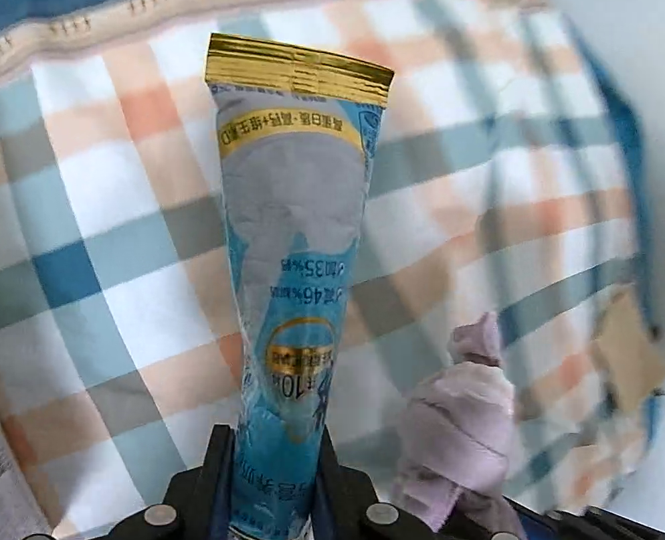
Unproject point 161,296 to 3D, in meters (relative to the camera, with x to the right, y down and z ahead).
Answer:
(-0.084, 0.012, 0.189)

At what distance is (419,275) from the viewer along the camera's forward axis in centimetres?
24.0

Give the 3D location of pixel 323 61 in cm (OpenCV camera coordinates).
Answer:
(0.0, -4.3, 7.8)

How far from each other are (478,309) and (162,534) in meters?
0.254

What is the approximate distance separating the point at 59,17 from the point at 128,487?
0.284m

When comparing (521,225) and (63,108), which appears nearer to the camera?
(63,108)

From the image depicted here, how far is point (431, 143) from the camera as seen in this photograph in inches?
9.63

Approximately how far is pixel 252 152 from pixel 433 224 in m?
0.188

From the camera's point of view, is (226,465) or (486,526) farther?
(486,526)

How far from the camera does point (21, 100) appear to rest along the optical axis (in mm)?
166

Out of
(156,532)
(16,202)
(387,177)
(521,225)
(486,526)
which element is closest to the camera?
(156,532)

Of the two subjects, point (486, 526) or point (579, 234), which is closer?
point (486, 526)

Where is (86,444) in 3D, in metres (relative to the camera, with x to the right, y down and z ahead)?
(-0.120, 0.084, 0.162)

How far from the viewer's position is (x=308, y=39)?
23.0 centimetres

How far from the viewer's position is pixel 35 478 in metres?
0.147

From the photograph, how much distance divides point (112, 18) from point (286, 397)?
24.9cm

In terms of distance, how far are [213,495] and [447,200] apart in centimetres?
21.8

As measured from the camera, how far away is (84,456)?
0.161 meters

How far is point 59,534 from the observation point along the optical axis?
14.6 centimetres

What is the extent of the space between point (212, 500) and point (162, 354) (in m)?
0.129

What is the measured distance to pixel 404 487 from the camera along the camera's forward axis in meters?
0.135

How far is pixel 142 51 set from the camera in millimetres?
197

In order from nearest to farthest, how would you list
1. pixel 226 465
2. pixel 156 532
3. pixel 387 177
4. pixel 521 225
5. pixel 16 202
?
1. pixel 156 532
2. pixel 226 465
3. pixel 16 202
4. pixel 387 177
5. pixel 521 225
